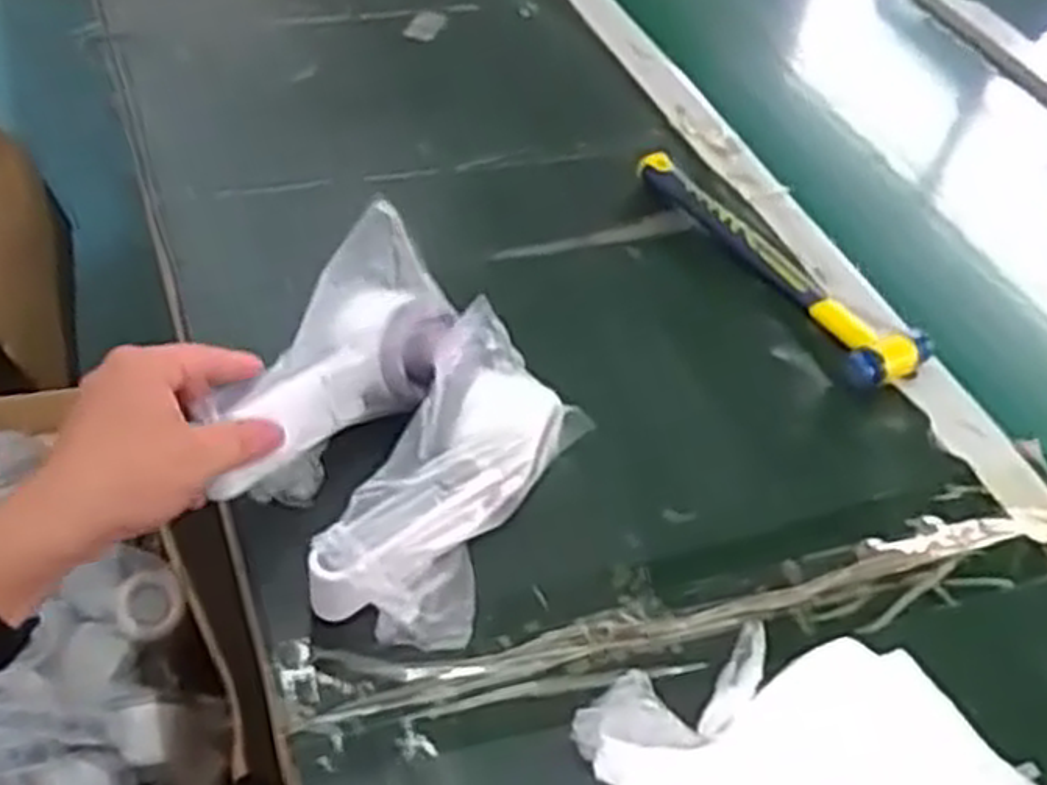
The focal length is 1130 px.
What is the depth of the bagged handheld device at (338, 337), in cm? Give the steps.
Edge pixels: (419, 254), (210, 498)
Physical size parallel to the image plane ≈ 16.6 cm
Apparent size = √((419 − 210)² + (498 − 254)²) = 321 px
Distance from the camera = focal length × physical size ÷ apparent size = 1130 × 16.6 ÷ 321 = 58.4 cm
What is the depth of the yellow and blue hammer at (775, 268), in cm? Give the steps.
Edge pixels: (637, 171), (918, 370)
Physical size parallel to the image plane ≈ 22.7 cm
Apparent size = √((918 − 637)² + (370 − 171)²) = 344 px
Distance from the camera = focal length × physical size ÷ apparent size = 1130 × 22.7 ÷ 344 = 74.6 cm
